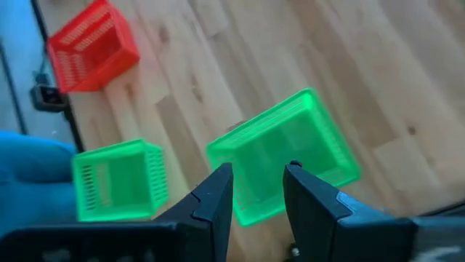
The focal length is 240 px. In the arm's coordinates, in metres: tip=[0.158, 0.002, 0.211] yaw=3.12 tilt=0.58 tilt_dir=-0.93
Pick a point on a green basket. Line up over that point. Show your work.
Green basket: pixel (118, 171)
Going straight down, the gripper lands at: (306, 159)
Error right in the picture ≈ -0.325 m
Error up in the picture ≈ -0.026 m
Picture right, in the arm's axes = (cos(yaw), sin(yaw)) = (cos(3.12), sin(3.12)) = (-1.000, 0.022)
Picture up, in the arm's axes = (-sin(yaw), cos(yaw)) = (-0.022, -1.000)
Move = error right × picture right + error up × picture up = -0.325 × (-1.000, 0.022) + (-0.026) × (-0.022, -1.000) = (0.326, 0.019) m
New position = tip + move = (0.158, 0.002) + (0.326, 0.019) = (0.484, 0.021) m
Length of the move = √(0.326² + 0.019²) = 0.327 m
Lined up before moving (within 0.02 m)? 0.327 ≥ 0.02, so no
